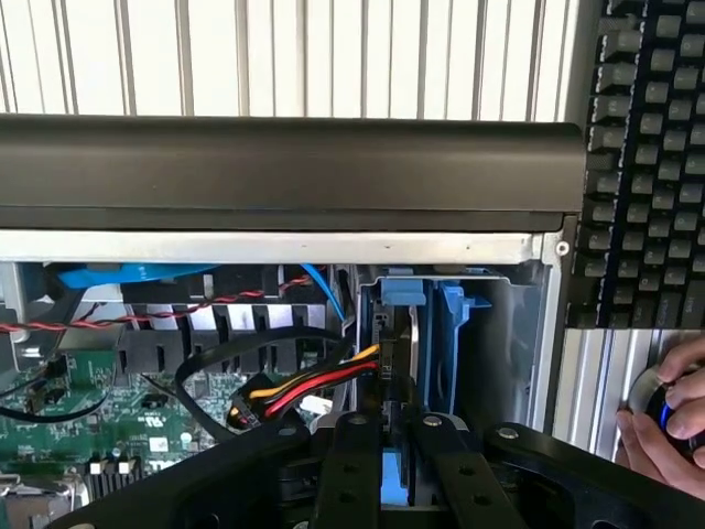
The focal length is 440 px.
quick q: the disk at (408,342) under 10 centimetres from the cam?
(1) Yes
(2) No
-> (2) No
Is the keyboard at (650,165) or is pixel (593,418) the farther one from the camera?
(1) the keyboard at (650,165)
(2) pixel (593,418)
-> (2) pixel (593,418)
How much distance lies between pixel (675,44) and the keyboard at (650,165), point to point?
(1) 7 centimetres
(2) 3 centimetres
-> (1) 7 centimetres
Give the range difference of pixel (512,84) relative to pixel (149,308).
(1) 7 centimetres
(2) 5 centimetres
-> (1) 7 centimetres
